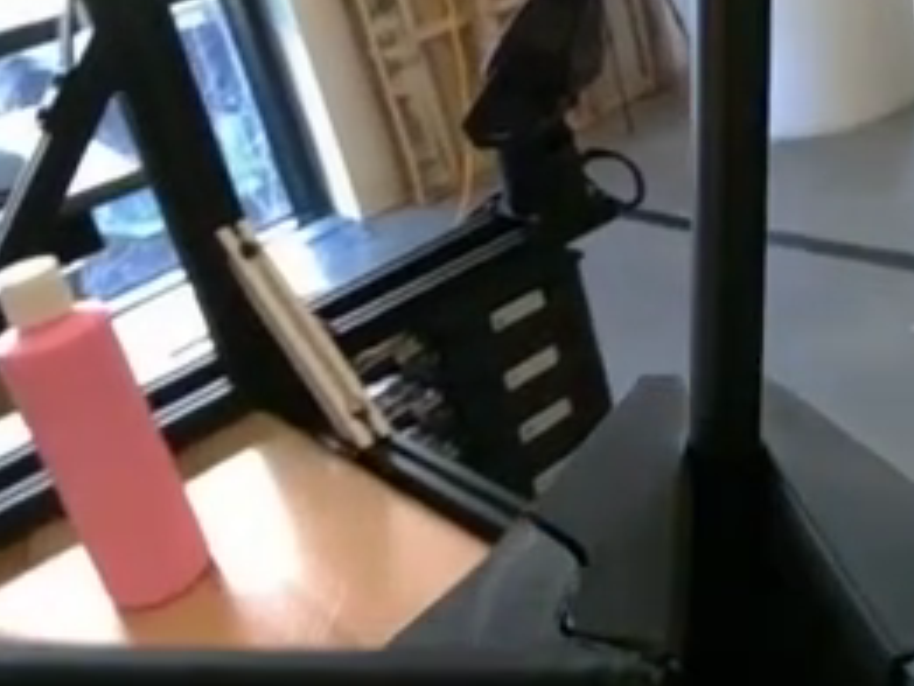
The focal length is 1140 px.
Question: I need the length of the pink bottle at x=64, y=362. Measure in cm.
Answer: Around 16.5 cm

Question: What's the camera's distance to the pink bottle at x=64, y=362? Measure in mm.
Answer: Around 474 mm

